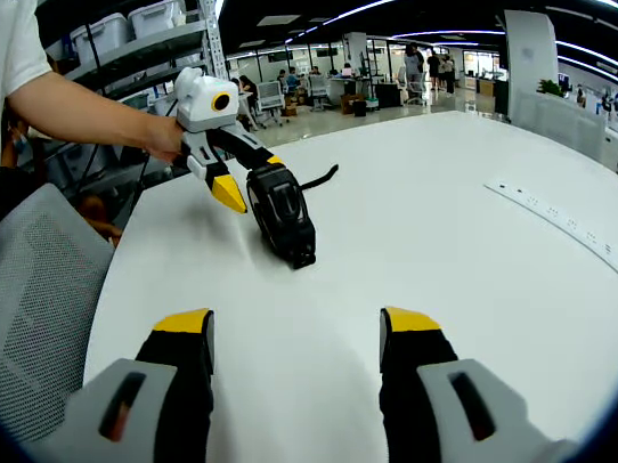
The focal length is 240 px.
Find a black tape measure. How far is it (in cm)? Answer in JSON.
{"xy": [274, 189], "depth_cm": 22.1}
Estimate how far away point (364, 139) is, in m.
0.56
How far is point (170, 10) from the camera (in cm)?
78.1
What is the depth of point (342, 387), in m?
0.12
